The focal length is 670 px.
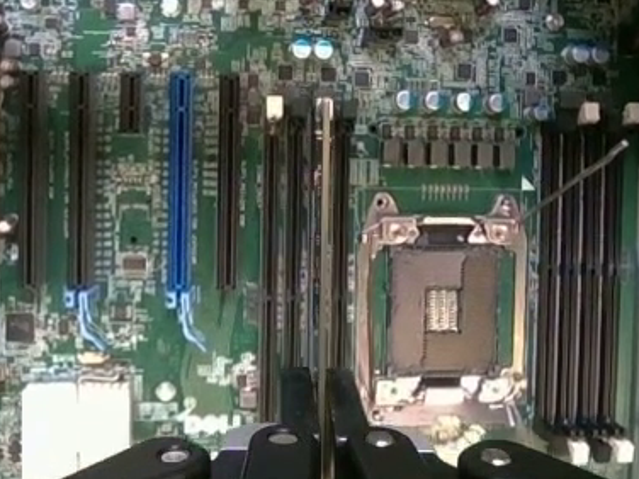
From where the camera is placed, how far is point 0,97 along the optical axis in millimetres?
266

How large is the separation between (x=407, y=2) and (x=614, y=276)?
15.4cm

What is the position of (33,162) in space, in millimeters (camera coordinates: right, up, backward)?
(-117, 32, -264)

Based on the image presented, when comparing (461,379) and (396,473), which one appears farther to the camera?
(461,379)

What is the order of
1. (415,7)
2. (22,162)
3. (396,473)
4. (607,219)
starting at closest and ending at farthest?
1. (396,473)
2. (22,162)
3. (415,7)
4. (607,219)

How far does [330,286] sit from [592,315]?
0.397 feet

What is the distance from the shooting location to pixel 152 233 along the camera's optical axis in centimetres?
28.3

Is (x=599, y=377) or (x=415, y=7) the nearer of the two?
(x=415, y=7)

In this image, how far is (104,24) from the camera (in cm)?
27.1

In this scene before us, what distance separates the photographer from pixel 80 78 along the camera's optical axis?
0.263 meters

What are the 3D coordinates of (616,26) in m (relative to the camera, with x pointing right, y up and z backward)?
(0.135, 0.097, -0.307)

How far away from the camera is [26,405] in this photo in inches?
10.86

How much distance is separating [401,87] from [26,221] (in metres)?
0.170

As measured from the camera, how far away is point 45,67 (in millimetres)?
269

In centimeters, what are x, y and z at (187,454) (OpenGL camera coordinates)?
(-2.0, -3.2, -10.3)

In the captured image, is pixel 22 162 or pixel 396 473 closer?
pixel 396 473

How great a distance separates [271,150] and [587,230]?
0.480 feet

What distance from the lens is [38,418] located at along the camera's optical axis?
0.278m

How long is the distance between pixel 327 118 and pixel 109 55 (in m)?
0.096

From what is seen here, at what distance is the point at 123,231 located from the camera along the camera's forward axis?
282mm

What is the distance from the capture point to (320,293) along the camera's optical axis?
0.295m

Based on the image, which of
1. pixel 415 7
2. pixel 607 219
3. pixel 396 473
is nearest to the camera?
pixel 396 473

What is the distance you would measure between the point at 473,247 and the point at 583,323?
0.062 metres
